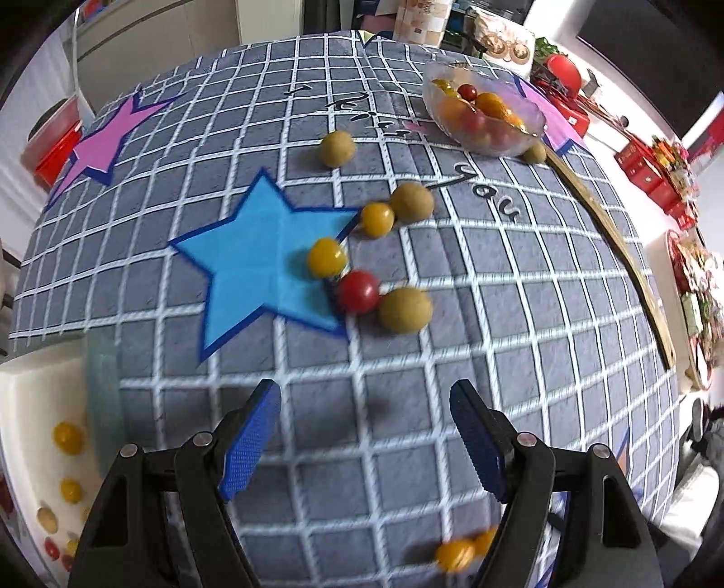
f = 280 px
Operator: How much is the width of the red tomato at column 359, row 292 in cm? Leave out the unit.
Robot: 2.2
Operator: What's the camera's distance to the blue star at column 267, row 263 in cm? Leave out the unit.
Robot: 15.6
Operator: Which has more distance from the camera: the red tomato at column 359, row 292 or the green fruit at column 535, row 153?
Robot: green fruit
